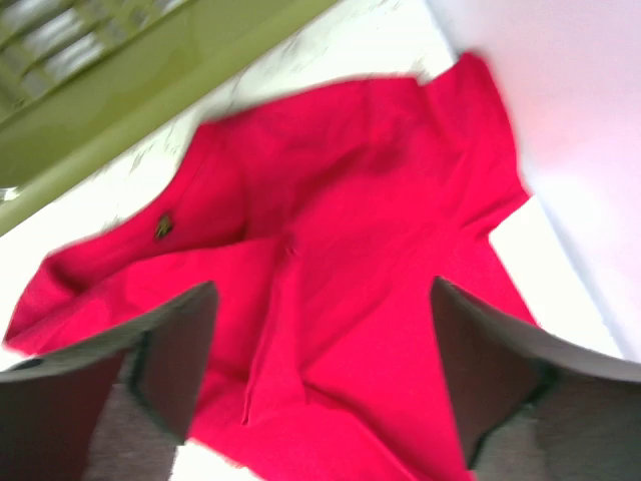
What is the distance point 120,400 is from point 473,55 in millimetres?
369

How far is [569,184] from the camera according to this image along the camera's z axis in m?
0.371

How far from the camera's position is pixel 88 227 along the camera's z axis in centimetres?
28.0

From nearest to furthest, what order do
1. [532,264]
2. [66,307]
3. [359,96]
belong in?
[66,307] < [359,96] < [532,264]

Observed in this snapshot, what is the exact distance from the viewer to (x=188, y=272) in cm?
30.8

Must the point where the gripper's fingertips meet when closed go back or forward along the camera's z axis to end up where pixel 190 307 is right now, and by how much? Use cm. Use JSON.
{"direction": "back", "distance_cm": 2.9}

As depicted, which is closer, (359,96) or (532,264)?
(359,96)

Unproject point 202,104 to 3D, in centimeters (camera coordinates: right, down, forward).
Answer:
(-9.2, -10.2, 29.1)

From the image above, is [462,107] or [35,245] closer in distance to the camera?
[35,245]

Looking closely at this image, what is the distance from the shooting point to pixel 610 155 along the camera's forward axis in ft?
1.018

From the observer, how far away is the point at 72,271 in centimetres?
28.0

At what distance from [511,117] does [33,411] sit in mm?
399

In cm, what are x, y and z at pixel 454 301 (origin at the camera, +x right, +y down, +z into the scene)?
(4.1, 1.9, 12.5)

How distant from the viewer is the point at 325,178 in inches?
13.17

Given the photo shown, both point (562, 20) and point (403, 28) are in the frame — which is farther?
point (403, 28)

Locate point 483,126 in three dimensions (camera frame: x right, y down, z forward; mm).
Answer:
(150, -110, 374)

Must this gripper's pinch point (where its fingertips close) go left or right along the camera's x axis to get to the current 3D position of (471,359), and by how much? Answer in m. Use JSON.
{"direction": "right", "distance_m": 0.042}

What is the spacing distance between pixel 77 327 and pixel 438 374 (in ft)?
1.111

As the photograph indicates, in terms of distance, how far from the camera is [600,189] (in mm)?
345

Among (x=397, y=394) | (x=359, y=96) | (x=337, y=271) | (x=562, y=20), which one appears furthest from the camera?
(x=397, y=394)

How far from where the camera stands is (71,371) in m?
0.068

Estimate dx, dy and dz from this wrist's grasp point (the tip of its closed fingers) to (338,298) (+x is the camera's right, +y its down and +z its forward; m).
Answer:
(0.012, 0.033, 0.210)

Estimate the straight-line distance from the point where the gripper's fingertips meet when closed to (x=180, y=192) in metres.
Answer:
0.192

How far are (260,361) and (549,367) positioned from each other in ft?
0.981

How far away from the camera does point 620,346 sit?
0.519 meters

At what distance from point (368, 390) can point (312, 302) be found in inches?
4.50

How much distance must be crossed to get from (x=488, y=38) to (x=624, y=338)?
0.427 m
